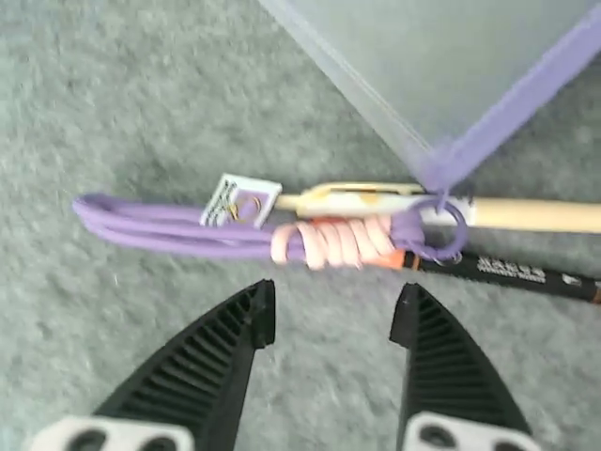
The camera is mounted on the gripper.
farther from camera: the spot at pixel (x=527, y=214) than the spot at pixel (x=62, y=169)?
[1] Yes [2] No
[2]
How much farther than the spot at pixel (x=542, y=101) is the spot at pixel (x=186, y=103) from the camera?
[1] 3.5 cm [2] 1.8 cm
[1]
What's the depth to the spot at pixel (x=69, y=82)?
[1] 34.7 cm [2] 20.1 cm [3] 60.1 cm
[2]
which is deeper the spot at pixel (x=447, y=126) or the spot at pixel (x=42, y=132)
[1] the spot at pixel (x=42, y=132) [2] the spot at pixel (x=447, y=126)
[1]
